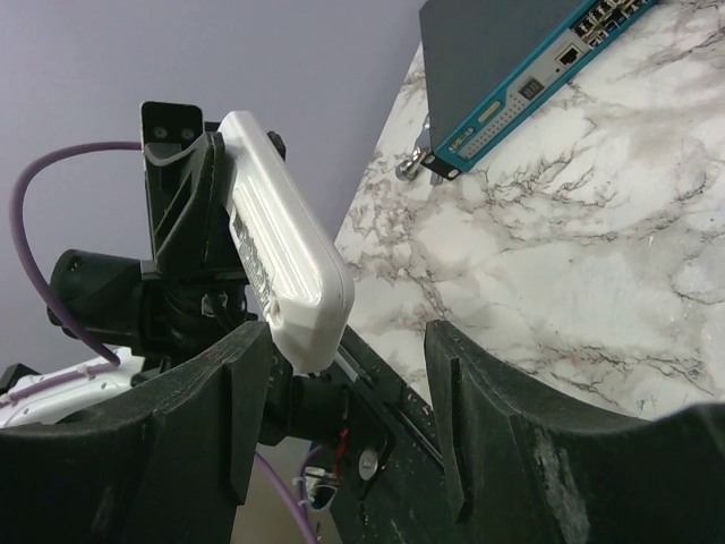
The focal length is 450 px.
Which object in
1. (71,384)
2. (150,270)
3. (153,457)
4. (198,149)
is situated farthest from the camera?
(71,384)

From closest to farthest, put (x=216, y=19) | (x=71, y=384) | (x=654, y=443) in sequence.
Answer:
(x=654, y=443) < (x=71, y=384) < (x=216, y=19)

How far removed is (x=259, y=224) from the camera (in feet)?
0.555

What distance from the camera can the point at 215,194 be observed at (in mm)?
205

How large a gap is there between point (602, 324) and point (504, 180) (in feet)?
0.555

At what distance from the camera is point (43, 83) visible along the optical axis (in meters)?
0.552

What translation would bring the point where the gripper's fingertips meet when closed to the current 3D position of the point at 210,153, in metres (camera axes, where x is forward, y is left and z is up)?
(0.040, 0.060, 0.071)

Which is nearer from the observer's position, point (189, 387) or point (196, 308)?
point (189, 387)

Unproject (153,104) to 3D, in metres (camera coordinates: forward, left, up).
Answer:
(0.302, 0.145, 0.116)

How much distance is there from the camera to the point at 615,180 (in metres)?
0.292

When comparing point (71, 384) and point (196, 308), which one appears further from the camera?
point (71, 384)

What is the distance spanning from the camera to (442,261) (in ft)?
1.410

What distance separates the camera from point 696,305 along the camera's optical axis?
0.739 feet

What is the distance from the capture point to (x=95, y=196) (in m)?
0.602

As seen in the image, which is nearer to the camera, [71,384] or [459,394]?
[459,394]

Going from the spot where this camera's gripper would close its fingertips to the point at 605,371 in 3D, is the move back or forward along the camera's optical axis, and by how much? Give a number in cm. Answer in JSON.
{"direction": "forward", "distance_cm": 10.5}

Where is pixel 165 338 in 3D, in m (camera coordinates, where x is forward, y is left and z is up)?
(0.329, 0.148, -0.048)

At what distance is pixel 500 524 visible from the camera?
0.074m

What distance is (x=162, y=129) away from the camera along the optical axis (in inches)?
12.11

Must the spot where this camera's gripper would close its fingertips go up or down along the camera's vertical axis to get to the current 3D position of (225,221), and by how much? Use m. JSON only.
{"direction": "up", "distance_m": 0.047}

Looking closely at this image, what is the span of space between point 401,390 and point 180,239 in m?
0.279

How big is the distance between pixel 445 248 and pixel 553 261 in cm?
13.2

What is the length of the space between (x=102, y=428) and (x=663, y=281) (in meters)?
0.272

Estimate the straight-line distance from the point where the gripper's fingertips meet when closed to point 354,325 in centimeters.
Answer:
39.7

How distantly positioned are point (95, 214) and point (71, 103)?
14.4 cm

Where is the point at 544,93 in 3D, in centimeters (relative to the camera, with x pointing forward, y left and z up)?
(37.4, -15.2, 15.3)

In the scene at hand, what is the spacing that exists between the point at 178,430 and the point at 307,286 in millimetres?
73
